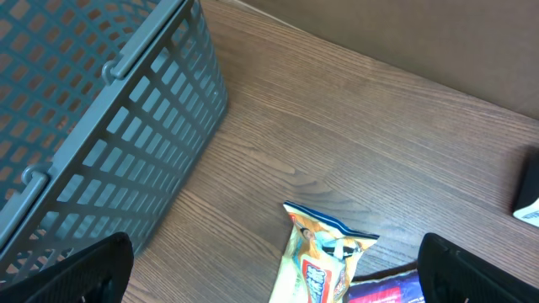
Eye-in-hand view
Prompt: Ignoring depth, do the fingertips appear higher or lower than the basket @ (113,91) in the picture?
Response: lower

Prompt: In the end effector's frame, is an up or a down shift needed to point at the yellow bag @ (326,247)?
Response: down

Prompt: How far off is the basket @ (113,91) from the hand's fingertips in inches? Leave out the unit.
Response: 7.7

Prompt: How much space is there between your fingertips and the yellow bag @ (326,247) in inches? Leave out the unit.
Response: 11.0

